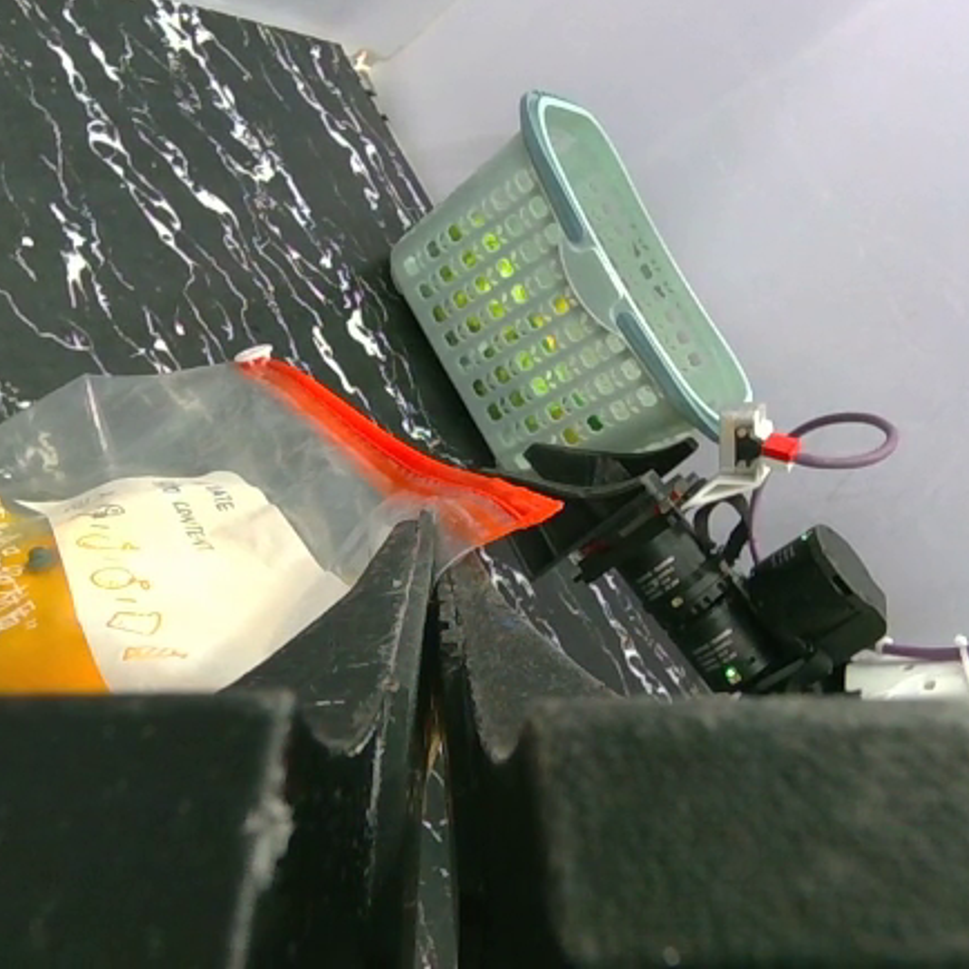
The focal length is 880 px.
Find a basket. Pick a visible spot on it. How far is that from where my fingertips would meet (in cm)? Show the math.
Where the fingertips would meet: pixel (431, 550), depth ≈ 14.9 cm
Basket: pixel (570, 331), depth ≈ 61.6 cm
Forward = object depth - fingertip depth = 61.6 - 14.9 = 46.7 cm
Right of the fingertips ≈ 9.2 cm
Down from the fingertips ≈ -9.5 cm
Straight-line distance = √(forward² + right² + down²) = √(46.7² + 9.2² + (-9.5)²) = 48.5 cm
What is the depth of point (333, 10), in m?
0.792
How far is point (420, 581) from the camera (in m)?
0.117
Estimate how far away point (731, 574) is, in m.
0.546
